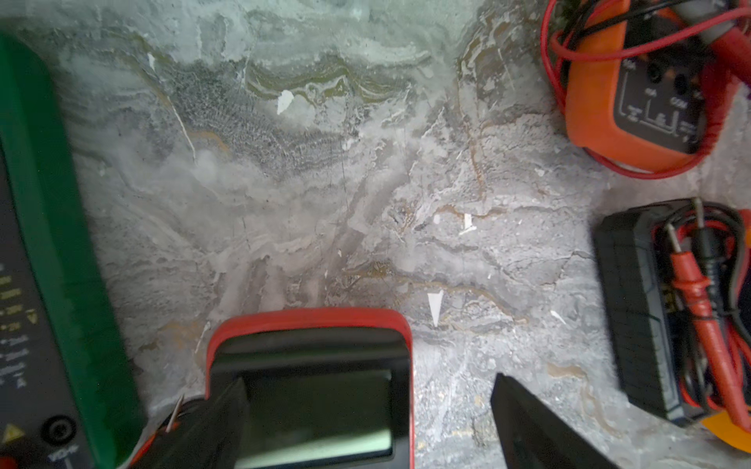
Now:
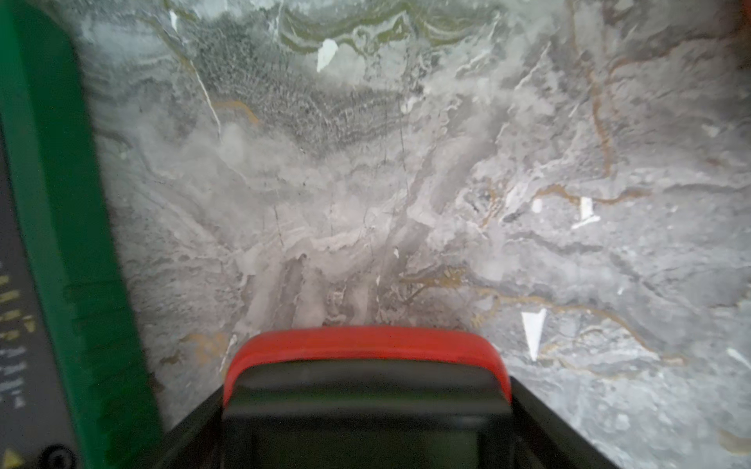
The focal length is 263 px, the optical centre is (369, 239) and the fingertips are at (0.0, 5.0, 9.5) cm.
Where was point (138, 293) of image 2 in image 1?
[117, 291]
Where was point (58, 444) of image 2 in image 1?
[60, 415]
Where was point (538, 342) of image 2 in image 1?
[438, 313]
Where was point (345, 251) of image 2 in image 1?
[301, 252]
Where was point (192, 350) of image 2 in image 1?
[169, 337]
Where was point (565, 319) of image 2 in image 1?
[455, 296]
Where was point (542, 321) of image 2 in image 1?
[441, 299]
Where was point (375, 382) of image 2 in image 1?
[321, 343]
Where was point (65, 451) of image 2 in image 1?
[66, 420]
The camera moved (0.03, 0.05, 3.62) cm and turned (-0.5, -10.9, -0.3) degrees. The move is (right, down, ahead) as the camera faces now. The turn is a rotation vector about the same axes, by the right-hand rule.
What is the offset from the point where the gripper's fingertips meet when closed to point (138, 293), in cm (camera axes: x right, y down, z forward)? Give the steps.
In image 1: (117, 291)
Lens distortion: small
Without the rotation = (117, 291) rotated by (0.5, 10.9, 0.3) degrees = (199, 280)
Shift in x = 199 − 138 = 61 px
Pixels from centre = 199 − 369 = -170 px
Depth = (focal length × move right − pixels from centre × move ahead) / shift = (263 × 0.03 − (-170) × 3.62) / 61 = (7.89 − (-615.4)) / 61 = 623.29 / 61 = 10.2 cm
Right of the camera ≈ -8.9 cm
Down from the camera ≈ 1.9 cm
From the fingertips = (right, down, depth) − fingertips = (-8.9, 1.9, 10.2) − (0.0, 5.0, 9.5) = (-8.9, -3.1, 0.7) cm
Between the fingers? no
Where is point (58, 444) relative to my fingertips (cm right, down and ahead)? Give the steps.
In image 1: (60, 415)
Lens distortion: small
Without the rotation = (60, 415) rotated by (0.5, 10.9, 0.3) degrees = (159, 381)
Shift in x = 159 − 58 = 101 px
Pixels from centre = 159 − 369 = -210 px
Depth = (focal length × move right − pixels from centre × move ahead) / shift = (263 × 0.03 − (-210) × 3.62) / 101 = (7.89 − (-760.2)) / 101 = 768.09 / 101 = 7.6 cm
Right of the camera ≈ -9.0 cm
Down from the camera ≈ 5.6 cm
From the fingertips = (right, down, depth) − fingertips = (-9.0, 5.6, 7.6) − (0.0, 5.0, 9.5) = (-9.0, 0.6, -1.9) cm
Between the fingers? no
